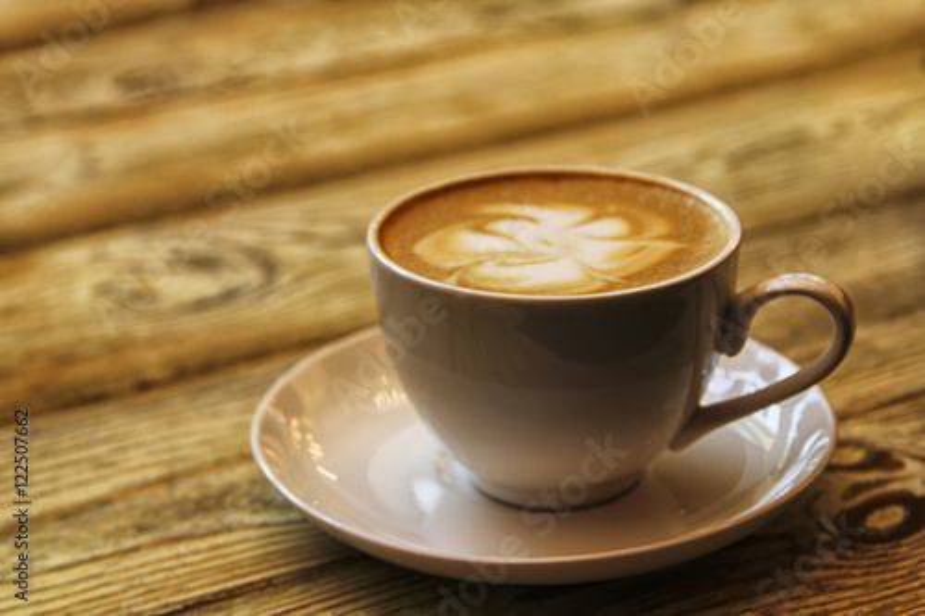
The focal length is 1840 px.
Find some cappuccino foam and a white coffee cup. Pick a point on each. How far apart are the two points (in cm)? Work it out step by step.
Cappuccino foam: at (554, 234), depth ≈ 47.7 cm
White coffee cup: at (579, 363), depth ≈ 43.6 cm
Difference across the image ≈ 3.3 cm
Depth difference = 47.7 - 43.6 = 4.1 cm
Straight-line distance = sqrt(difference across the image^2 + depth difference^2) = sqrt(3.3^2 + 4.1^2) = 5.3 cm
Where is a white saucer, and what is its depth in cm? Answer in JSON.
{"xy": [485, 539], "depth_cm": 45.1}
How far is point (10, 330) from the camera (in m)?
0.580
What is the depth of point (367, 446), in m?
0.494
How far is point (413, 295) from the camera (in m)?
0.446
